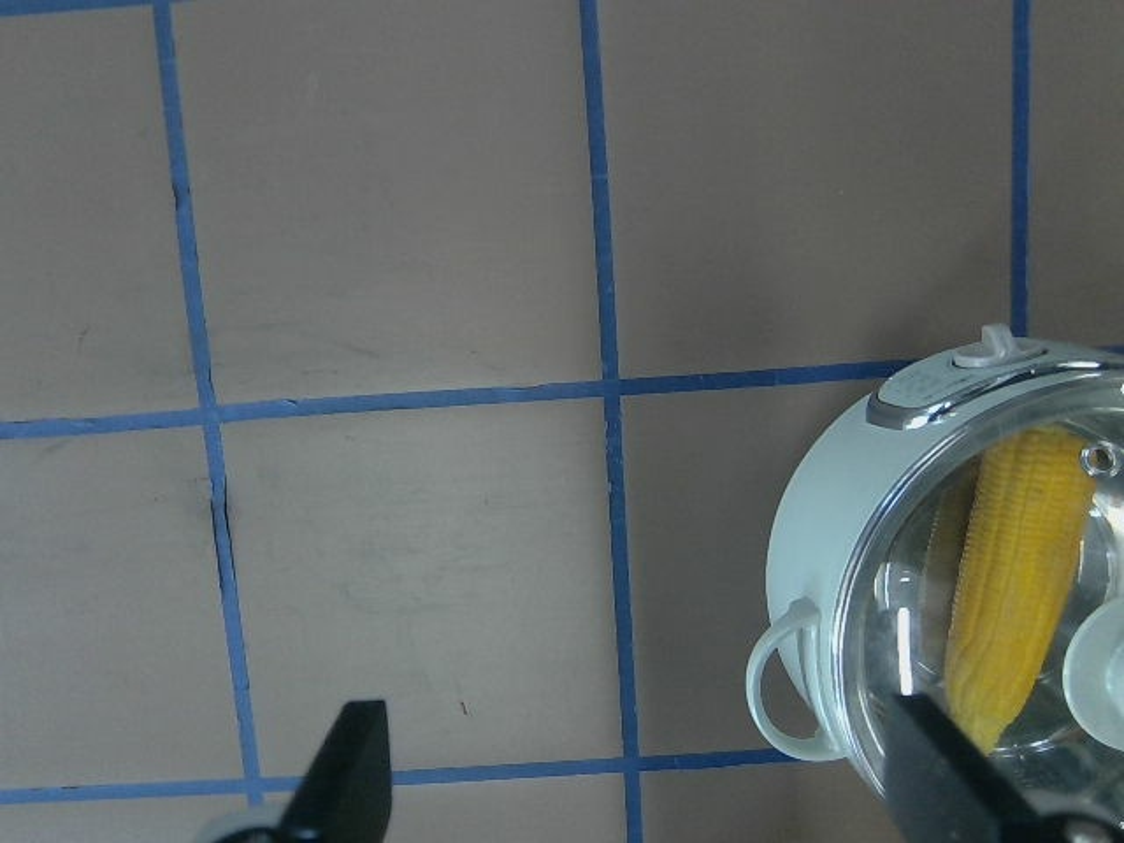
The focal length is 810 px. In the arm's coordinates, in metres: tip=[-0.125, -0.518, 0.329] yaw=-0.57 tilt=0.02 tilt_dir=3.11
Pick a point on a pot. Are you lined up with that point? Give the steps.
Pot: pixel (822, 527)
Where the gripper would land: (597, 457)
Error right in the picture: about 0.104 m
Error up in the picture: about -0.018 m
Picture right, in the arm's axes = (cos(yaw), sin(yaw)) = (cos(-0.57), sin(-0.57)) = (0.842, -0.540)
Picture up, in the arm's axes = (-sin(yaw), cos(yaw)) = (0.540, 0.842)
Move = error right * picture right + error up * picture up = 0.104 * (0.842, -0.540) + (-0.018) * (0.540, 0.842) = (0.078, -0.071) m
Target = tip + move = (-0.125, -0.518) + (0.078, -0.071) = (-0.047, -0.589) m
Length of the move = sqrt(0.078^2 + (-0.071)^2) = 0.105 m
Lined up (within 0.02 m)? 0.105 >= 0.02, so no
